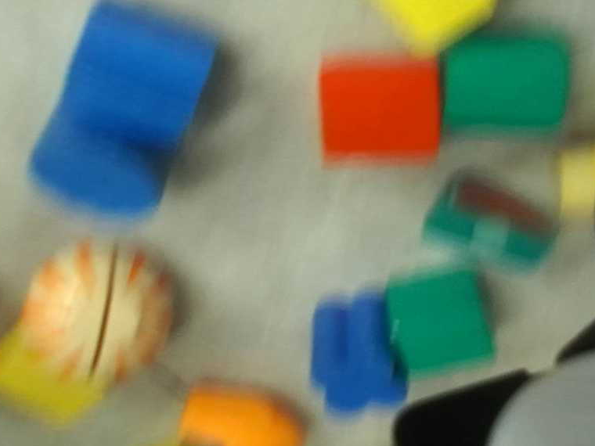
<question>Were the photo reflected across its horizontal midline, where would the striped orange-and-cream ball end up, left or right?</question>
<answer>left</answer>
<question>To tow the striped orange-and-cream ball toward the nearer side edge of the picture, do you pull it left?</question>
<answer>yes</answer>
